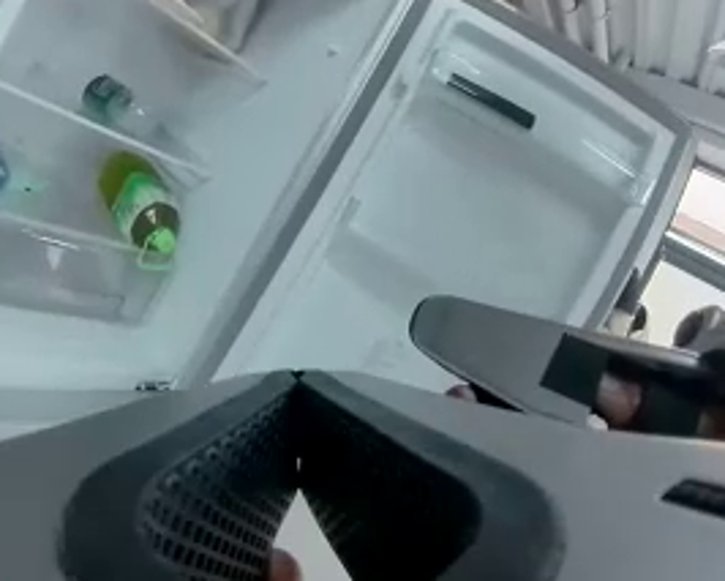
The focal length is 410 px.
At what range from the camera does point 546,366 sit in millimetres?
136

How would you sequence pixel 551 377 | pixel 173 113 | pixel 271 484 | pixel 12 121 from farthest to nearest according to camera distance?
1. pixel 173 113
2. pixel 12 121
3. pixel 551 377
4. pixel 271 484

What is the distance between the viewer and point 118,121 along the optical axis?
21.08 inches

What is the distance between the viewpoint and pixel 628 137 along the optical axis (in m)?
0.532

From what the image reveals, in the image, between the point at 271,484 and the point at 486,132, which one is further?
the point at 486,132

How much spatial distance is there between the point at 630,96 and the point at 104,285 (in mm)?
888

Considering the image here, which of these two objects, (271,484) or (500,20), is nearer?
(271,484)

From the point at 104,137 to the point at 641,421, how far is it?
2.985ft

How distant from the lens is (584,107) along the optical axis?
0.523 metres

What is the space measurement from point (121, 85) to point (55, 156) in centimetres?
27.9

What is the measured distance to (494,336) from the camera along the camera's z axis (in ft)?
0.490

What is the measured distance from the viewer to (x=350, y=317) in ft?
2.010

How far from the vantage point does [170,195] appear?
64.9 cm

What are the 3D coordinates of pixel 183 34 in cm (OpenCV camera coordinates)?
(-37.5, -52.9, 69.7)

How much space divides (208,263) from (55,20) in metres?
0.540

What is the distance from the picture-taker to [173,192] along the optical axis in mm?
732

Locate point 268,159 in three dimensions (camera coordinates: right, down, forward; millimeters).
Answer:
(-150, -206, 622)

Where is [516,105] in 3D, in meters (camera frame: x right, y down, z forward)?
(0.200, -0.221, 0.471)

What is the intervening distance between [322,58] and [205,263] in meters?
0.397

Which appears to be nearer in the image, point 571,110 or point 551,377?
point 551,377

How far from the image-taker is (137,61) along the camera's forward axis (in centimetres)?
66.6

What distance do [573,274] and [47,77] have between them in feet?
3.153

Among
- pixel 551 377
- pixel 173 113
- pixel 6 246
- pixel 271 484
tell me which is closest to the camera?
pixel 271 484
